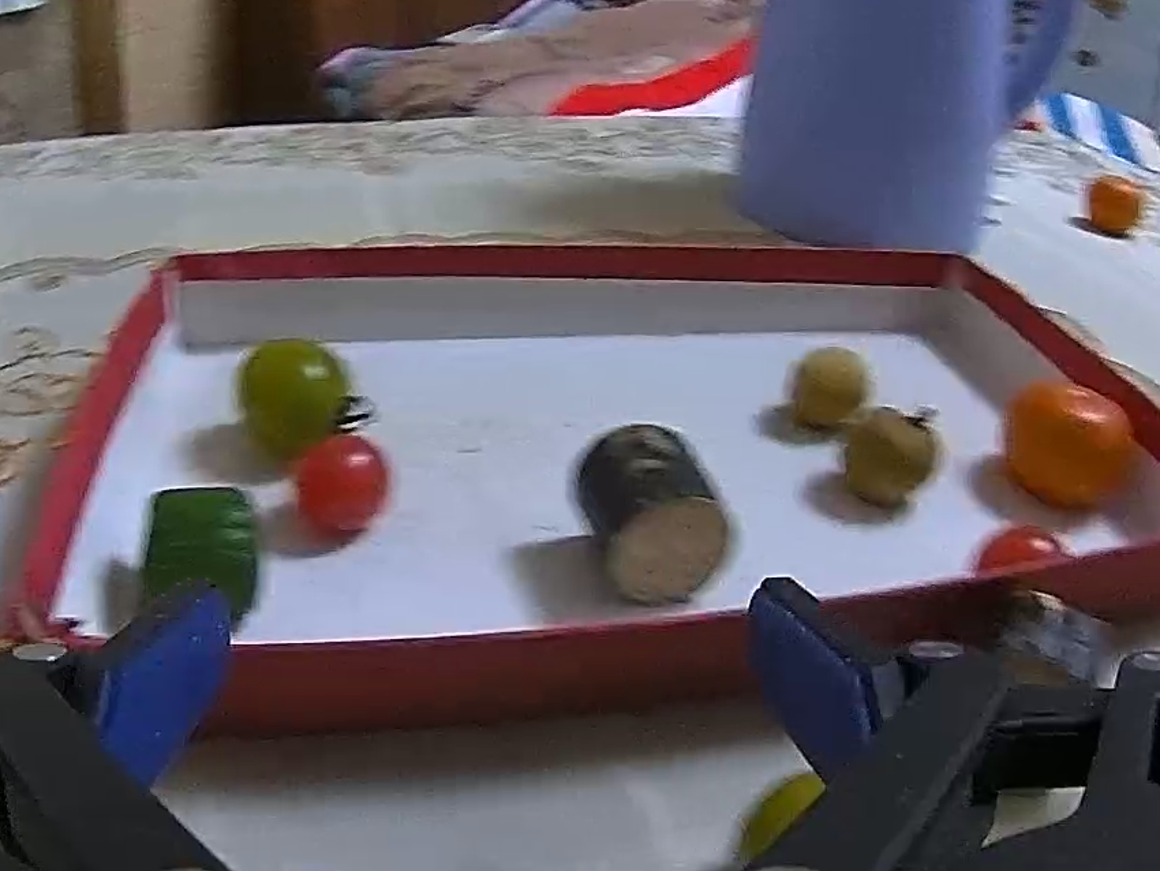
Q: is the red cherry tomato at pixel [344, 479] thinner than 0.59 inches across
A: nope
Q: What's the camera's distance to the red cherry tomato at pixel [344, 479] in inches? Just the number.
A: 10.1
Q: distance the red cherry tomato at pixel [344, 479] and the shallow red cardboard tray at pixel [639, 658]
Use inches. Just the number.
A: 3.6
